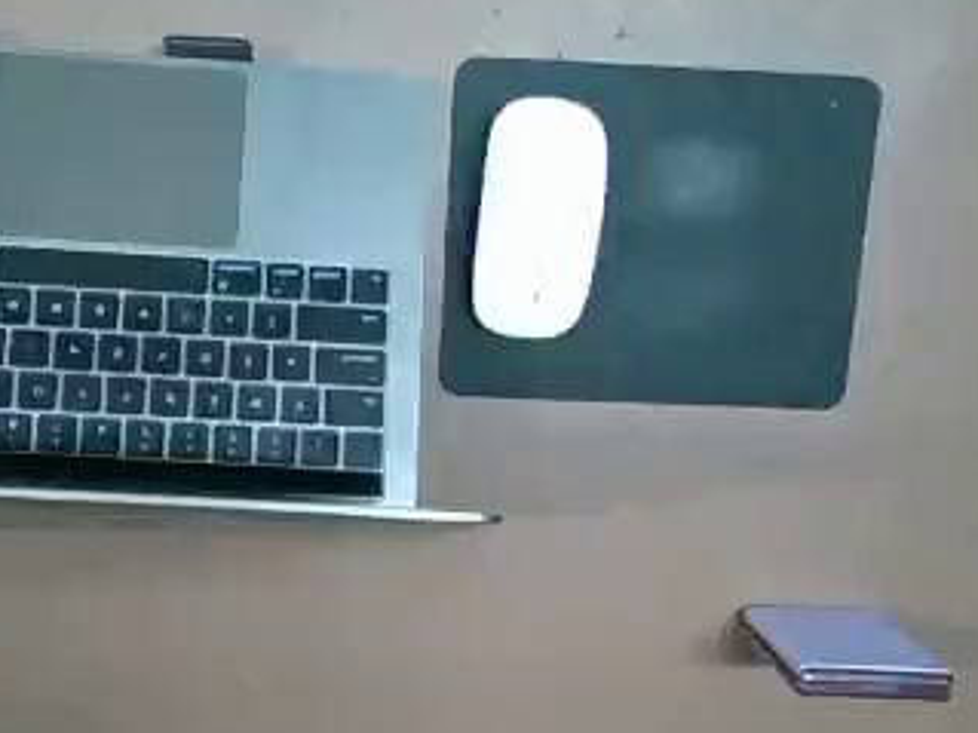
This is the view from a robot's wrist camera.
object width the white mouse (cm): 6
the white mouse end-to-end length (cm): 11
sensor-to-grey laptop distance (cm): 52
